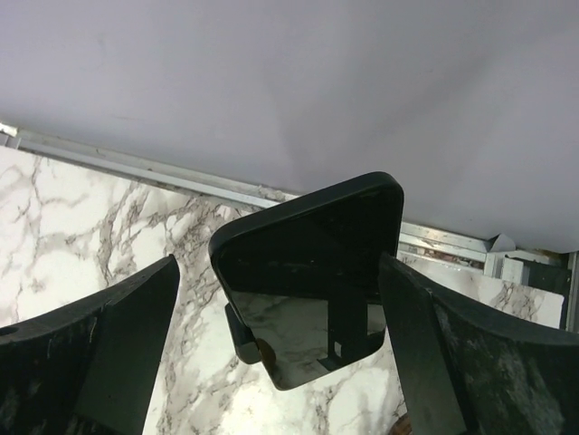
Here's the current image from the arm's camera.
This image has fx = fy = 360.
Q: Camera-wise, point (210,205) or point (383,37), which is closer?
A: point (383,37)
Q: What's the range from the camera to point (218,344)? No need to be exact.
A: about 37 centimeters
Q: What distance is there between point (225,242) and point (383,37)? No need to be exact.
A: about 12 centimeters
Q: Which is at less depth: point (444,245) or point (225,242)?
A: point (225,242)
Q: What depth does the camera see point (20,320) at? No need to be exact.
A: about 38 centimeters
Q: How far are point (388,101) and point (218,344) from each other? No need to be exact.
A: about 29 centimeters
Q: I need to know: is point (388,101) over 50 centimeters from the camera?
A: no
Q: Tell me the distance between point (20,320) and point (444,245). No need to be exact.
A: about 47 centimeters
